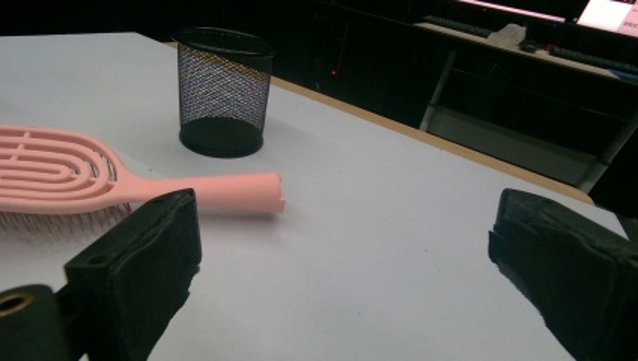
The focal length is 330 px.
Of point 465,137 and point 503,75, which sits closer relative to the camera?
point 503,75

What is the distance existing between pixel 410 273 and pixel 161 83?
0.396m

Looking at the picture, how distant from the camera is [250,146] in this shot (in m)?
0.317

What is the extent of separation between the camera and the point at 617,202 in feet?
5.165

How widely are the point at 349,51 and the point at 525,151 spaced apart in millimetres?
1034

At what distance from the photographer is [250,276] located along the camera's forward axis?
0.198 meters

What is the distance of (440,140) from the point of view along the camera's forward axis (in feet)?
1.689

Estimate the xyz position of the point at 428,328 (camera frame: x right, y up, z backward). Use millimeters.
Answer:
(64, -86, -189)

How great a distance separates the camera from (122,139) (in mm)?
301

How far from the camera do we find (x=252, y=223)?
238mm

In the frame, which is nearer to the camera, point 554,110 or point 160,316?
point 160,316

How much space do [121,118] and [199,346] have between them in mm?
270

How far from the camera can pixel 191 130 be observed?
11.64 inches

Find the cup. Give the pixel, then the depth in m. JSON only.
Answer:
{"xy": [223, 91], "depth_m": 0.274}

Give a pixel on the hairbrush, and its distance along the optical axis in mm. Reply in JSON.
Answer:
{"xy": [113, 176], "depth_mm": 212}

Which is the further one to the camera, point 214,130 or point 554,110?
point 554,110

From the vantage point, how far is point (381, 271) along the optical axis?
22.1 cm

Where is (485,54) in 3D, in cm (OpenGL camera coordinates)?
(52.2, 39.3, -101.7)

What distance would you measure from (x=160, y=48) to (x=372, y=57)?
1.382 metres
